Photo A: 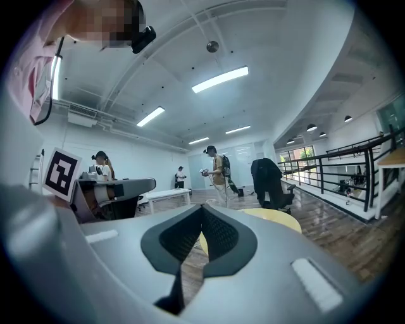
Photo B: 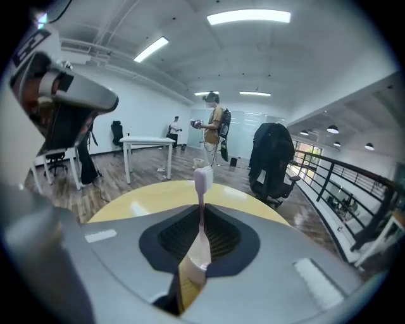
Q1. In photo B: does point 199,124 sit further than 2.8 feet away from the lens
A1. Yes.

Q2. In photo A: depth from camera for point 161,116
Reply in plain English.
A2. The camera is 11.1 feet from point 161,116.

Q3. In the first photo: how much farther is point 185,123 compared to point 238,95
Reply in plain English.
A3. Estimated 4.6 feet.

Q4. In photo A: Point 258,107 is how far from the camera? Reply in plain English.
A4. Looks like 11.0 feet.

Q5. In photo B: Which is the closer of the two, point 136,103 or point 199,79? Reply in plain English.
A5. Point 136,103, by the look of it.

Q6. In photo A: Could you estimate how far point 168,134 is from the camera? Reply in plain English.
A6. It's about 15.6 feet away.

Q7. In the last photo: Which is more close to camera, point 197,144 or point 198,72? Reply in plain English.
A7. Point 198,72 is nearer the lens.

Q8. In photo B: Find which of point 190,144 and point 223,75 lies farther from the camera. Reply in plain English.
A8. The farther one is point 190,144.

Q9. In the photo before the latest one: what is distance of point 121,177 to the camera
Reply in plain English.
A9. 9.2 feet, roughly.

